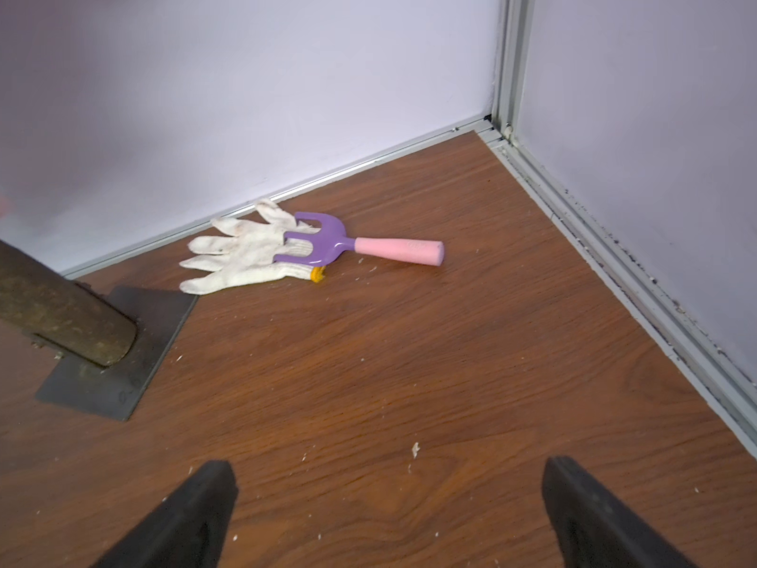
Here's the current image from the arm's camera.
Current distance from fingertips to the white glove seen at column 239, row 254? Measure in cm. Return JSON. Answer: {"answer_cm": 39.7}
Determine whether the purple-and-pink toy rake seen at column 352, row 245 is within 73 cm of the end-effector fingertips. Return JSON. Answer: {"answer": true}
